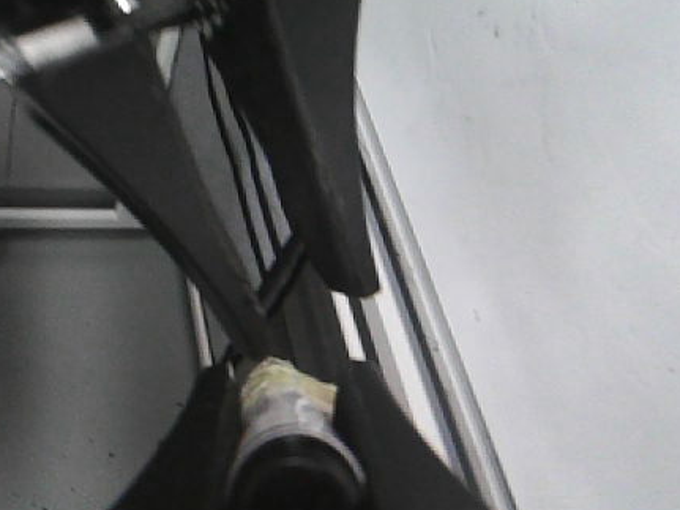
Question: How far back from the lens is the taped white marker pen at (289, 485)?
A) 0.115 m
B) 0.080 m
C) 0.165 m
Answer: B

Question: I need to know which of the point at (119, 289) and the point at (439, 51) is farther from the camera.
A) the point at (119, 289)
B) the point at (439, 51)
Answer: A

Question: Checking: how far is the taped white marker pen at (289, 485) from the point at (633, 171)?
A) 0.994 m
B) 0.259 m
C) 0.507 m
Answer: B

